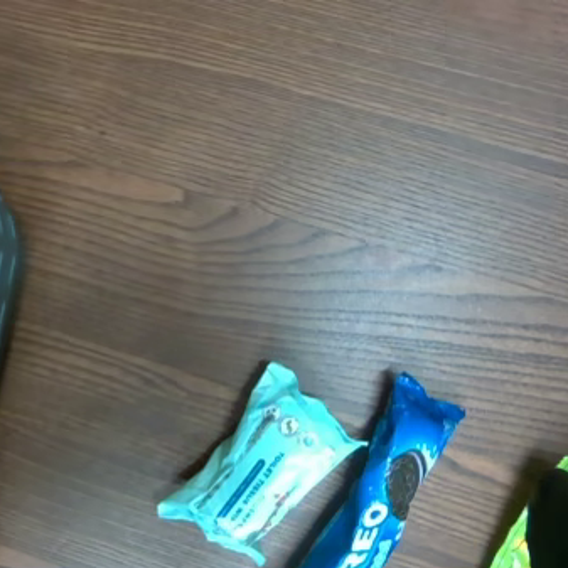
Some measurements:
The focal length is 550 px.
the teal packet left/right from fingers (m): 0.04 to the right
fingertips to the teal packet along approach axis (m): 0.21
